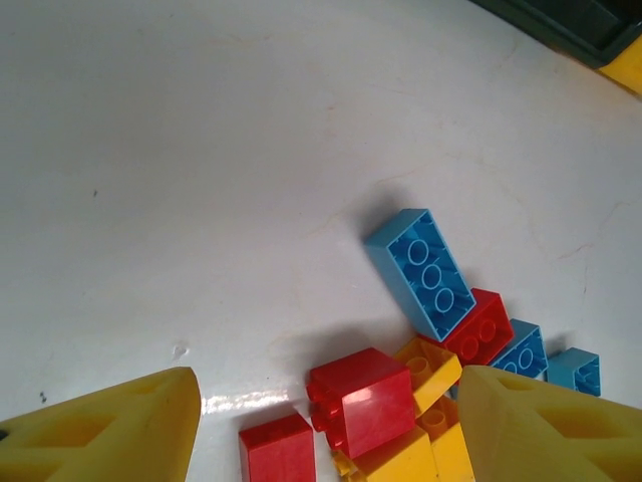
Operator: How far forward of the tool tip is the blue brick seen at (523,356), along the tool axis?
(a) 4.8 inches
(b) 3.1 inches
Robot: (a) 4.8 inches
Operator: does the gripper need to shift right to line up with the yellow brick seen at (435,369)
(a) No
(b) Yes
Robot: (b) Yes
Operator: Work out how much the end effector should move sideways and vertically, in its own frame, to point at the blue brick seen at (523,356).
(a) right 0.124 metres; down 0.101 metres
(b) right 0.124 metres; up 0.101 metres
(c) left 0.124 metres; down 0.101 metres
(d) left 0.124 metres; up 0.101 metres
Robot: (a) right 0.124 metres; down 0.101 metres
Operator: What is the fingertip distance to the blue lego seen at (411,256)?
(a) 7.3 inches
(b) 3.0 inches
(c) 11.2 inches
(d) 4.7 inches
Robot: (d) 4.7 inches
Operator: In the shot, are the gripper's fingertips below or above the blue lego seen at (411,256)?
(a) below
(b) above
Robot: (a) below
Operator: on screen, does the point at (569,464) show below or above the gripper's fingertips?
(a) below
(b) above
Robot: (a) below
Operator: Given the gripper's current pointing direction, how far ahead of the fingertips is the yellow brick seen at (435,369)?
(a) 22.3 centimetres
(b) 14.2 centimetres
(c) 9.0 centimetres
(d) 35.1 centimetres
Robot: (c) 9.0 centimetres
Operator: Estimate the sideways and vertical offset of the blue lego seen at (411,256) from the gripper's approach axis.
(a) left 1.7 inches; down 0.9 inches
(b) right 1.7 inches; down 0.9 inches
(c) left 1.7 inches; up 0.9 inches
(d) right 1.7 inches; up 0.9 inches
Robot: (b) right 1.7 inches; down 0.9 inches
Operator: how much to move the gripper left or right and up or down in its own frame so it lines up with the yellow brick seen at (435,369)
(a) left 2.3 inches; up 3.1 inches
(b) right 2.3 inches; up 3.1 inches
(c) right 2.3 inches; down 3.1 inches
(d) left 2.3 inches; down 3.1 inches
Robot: (c) right 2.3 inches; down 3.1 inches
